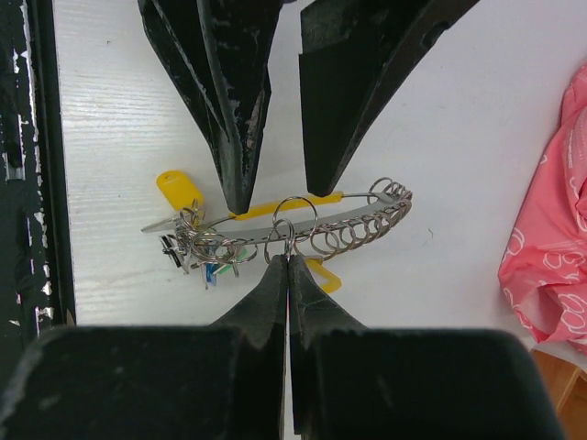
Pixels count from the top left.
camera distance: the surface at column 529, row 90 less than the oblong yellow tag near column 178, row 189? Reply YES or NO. NO
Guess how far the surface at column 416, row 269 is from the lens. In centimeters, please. 34.0 centimeters
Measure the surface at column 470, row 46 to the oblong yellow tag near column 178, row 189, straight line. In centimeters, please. 31.5 centimeters
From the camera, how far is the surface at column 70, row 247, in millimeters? 249 millimeters
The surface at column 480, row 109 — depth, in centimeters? 35.9 centimeters
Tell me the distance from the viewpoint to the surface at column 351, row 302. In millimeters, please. 320 millimeters
